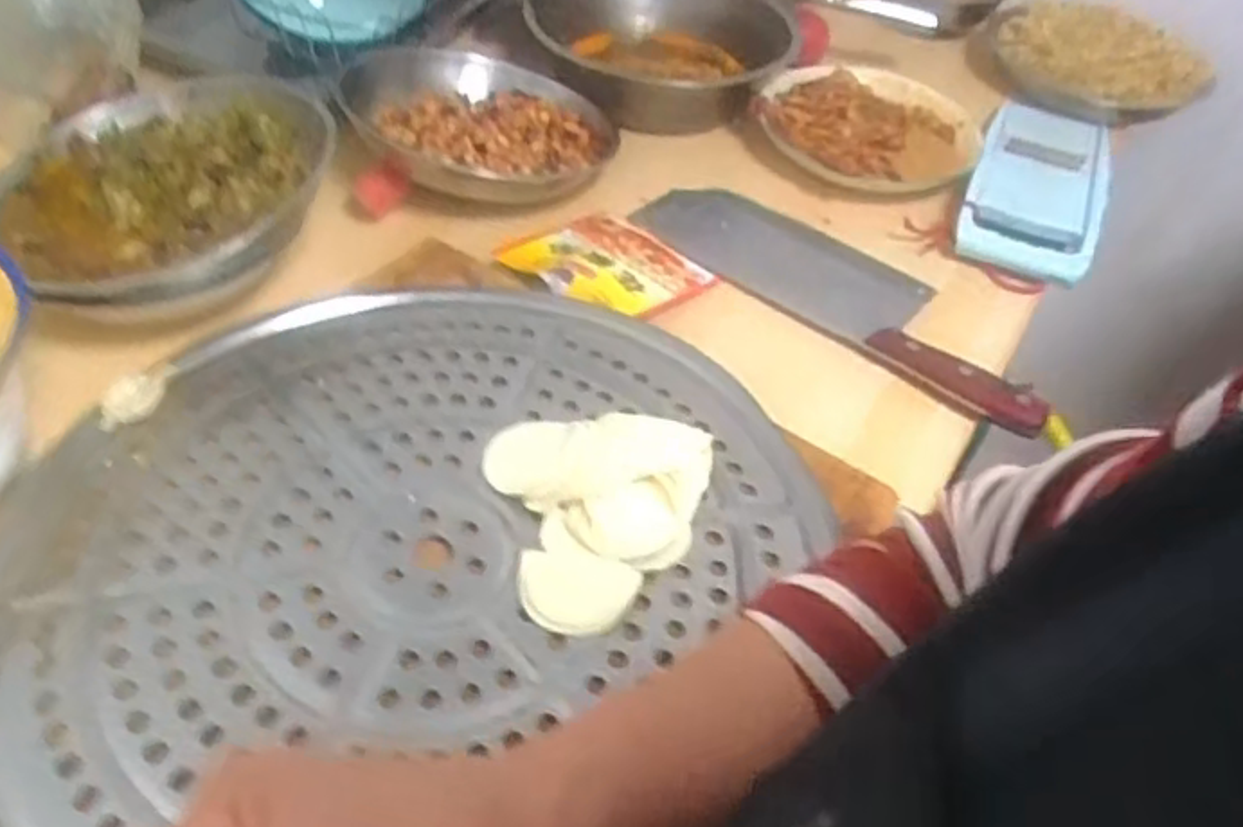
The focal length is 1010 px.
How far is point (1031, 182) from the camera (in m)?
0.837
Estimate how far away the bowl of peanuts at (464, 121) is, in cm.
80.0
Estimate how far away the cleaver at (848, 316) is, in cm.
73.0
